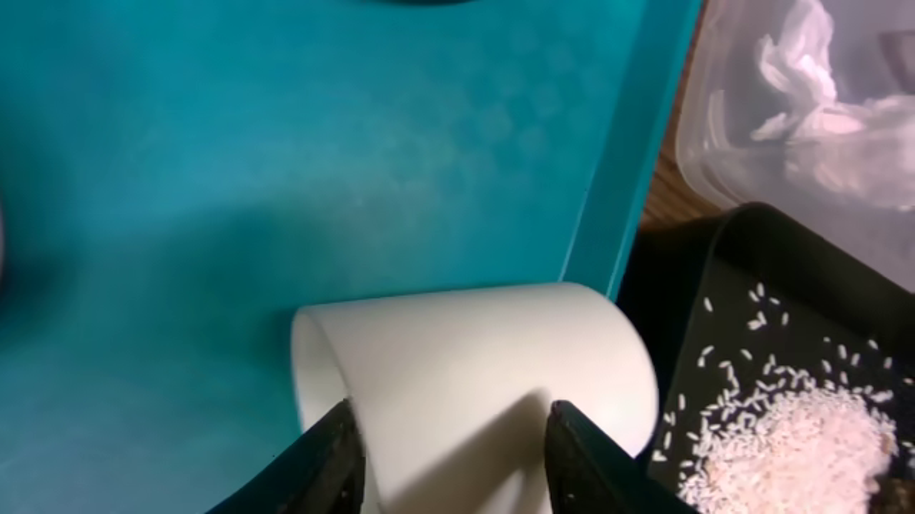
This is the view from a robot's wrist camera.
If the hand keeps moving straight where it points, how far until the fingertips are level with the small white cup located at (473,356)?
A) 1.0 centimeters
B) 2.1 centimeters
A
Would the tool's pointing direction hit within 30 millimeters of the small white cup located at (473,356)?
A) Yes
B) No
A
